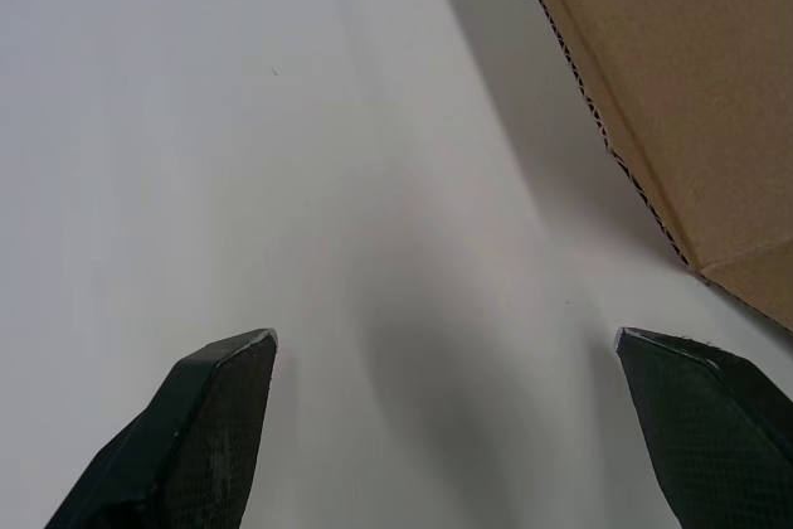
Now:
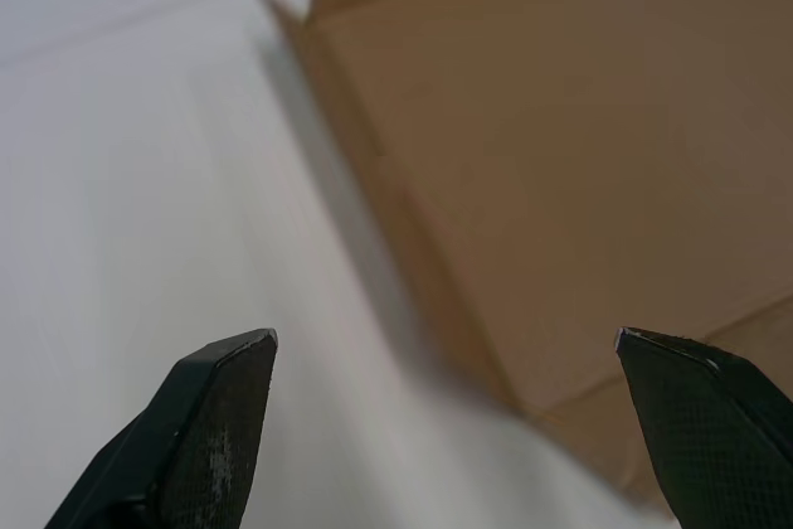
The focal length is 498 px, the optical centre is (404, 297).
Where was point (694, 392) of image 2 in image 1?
on the gripper
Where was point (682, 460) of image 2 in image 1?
on the gripper
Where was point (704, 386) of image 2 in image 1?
on the gripper
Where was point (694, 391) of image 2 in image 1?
on the gripper
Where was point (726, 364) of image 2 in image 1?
on the gripper
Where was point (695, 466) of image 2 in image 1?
on the gripper
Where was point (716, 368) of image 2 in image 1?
on the gripper
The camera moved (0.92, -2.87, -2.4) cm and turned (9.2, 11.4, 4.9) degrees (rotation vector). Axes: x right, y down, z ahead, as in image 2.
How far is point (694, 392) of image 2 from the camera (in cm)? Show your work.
In image 1: it moves with the camera, so can't triangulate
Depth ≈ 7.5 cm
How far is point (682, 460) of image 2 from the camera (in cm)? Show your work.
In image 1: it moves with the camera, so can't triangulate
Depth ≈ 7.8 cm
